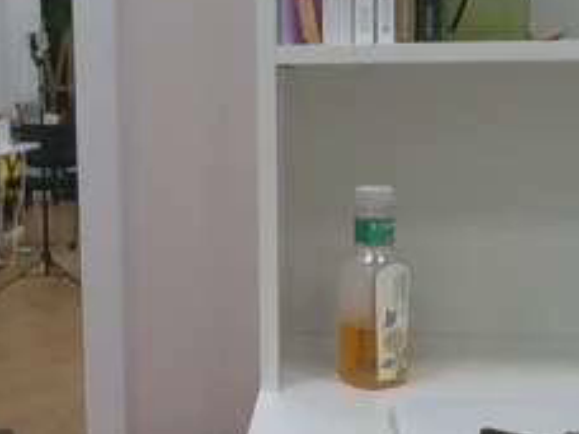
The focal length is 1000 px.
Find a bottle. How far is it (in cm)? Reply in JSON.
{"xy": [377, 280], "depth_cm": 99.2}
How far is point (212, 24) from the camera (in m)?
1.219
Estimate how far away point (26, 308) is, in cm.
482.7
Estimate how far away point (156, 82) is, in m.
1.240
